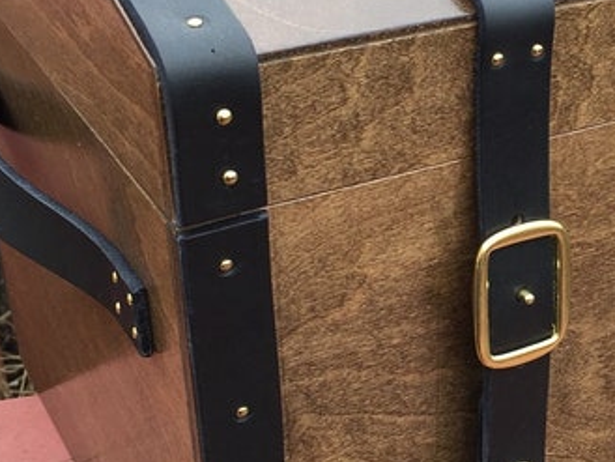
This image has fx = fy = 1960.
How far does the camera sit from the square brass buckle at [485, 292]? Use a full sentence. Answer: The range from the camera to the square brass buckle at [485, 292] is 26.2in.
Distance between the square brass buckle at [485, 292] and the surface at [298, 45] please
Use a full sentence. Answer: The estimated distance from the surface at [298, 45] to the square brass buckle at [485, 292] is 4.6in.
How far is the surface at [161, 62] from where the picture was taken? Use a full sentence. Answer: The range from the camera to the surface at [161, 62] is 23.0in.
